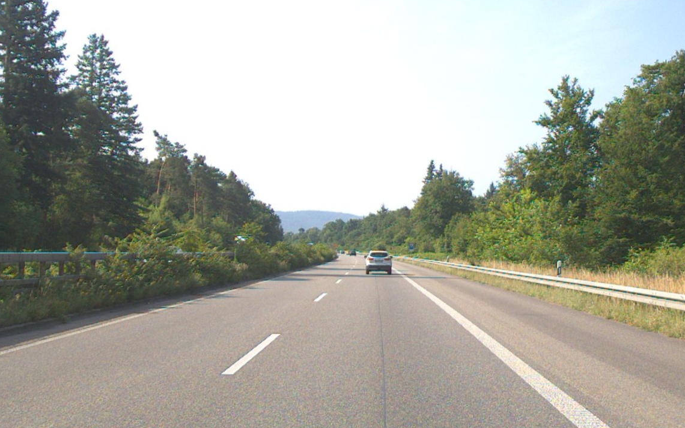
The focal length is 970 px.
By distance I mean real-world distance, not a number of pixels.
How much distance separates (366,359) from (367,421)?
16.9ft

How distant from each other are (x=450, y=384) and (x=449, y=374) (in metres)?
0.89

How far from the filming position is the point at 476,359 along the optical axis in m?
14.3

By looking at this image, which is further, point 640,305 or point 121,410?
point 640,305

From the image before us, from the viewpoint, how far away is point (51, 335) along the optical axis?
1775 cm

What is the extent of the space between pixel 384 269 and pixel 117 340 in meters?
49.1

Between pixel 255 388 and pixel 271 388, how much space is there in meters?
0.26

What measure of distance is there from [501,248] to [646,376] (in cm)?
5255

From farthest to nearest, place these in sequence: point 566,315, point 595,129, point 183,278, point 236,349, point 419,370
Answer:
point 595,129 → point 183,278 → point 566,315 → point 236,349 → point 419,370

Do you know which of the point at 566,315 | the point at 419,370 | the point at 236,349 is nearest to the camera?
the point at 419,370

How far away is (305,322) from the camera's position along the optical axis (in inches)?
847

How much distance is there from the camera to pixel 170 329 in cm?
1925

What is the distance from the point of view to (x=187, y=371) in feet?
41.7

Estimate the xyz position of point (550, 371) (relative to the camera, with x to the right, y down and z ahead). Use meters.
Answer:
(2.77, 2.00, 12.75)

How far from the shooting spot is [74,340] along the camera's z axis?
17.2 meters

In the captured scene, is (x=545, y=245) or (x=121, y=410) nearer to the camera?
(x=121, y=410)

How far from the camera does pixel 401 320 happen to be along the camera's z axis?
72.5 feet

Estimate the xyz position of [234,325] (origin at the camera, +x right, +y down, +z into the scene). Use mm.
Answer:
(-2266, 2239, 20512)

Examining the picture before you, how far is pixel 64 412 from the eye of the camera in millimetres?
9480

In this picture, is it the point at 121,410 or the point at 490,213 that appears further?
the point at 490,213

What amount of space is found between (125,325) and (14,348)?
4.75 m

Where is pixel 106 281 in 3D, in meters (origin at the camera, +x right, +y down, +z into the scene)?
(-5.76, 1.59, 24.14)

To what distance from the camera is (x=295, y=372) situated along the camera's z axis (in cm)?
1273
